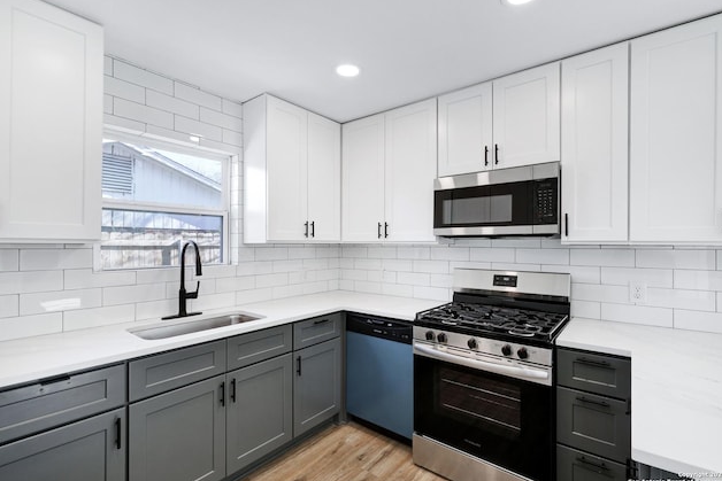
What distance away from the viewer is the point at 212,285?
2.55 m

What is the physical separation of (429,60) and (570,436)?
2158 millimetres

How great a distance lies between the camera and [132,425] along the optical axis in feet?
5.20

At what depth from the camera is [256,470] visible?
86.1 inches

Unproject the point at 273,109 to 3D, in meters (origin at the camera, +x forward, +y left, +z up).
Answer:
(2.61, 0.64, 0.96)

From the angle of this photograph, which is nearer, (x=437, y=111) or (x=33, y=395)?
(x=33, y=395)

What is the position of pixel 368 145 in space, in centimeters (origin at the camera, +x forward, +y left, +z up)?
(301, -6, 80)

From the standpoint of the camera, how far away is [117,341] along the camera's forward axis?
1712 mm

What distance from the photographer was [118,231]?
2194 millimetres

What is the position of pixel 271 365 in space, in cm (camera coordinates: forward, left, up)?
(218, 54, -76)

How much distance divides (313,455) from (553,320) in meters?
1.75

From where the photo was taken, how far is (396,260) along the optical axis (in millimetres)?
3203

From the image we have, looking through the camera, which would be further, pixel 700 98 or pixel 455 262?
pixel 455 262

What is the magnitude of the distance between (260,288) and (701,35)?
3.02m

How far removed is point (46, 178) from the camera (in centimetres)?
158

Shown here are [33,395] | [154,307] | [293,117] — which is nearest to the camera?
[33,395]

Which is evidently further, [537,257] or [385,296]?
[385,296]

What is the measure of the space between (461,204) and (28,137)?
2.31m

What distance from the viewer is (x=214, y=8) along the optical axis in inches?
64.9

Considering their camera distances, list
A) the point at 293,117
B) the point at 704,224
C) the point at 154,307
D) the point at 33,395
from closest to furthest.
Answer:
the point at 33,395 < the point at 704,224 < the point at 154,307 < the point at 293,117

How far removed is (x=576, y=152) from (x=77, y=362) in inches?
104

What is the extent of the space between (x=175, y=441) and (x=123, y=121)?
1813mm

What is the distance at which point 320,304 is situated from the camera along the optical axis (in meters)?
2.74
